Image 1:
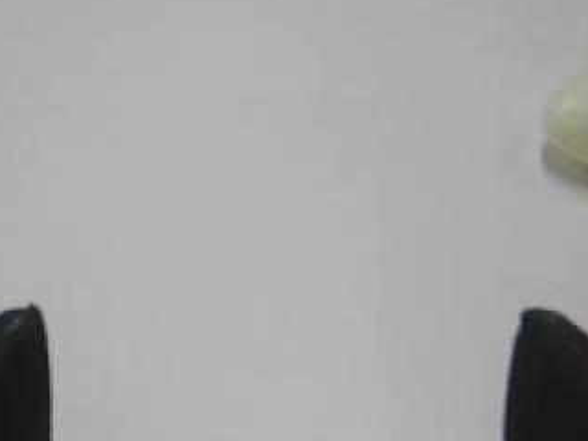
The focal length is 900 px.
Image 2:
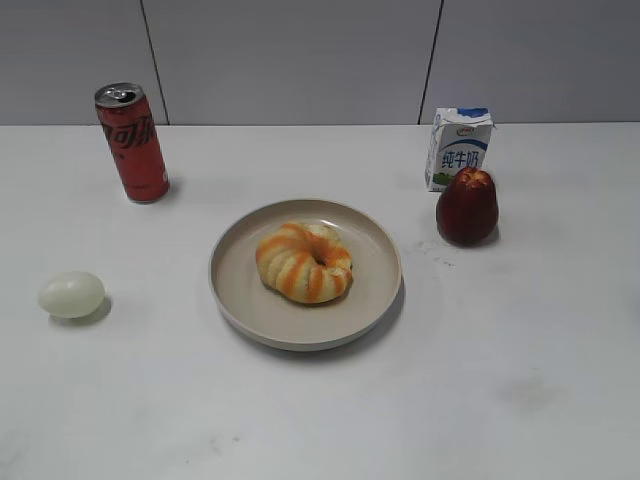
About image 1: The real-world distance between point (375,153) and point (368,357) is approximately 9.6 cm.
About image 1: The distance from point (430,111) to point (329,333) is 11.9 cm.
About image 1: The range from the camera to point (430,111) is 41.0 cm.
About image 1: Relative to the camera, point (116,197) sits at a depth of 39.6 cm.
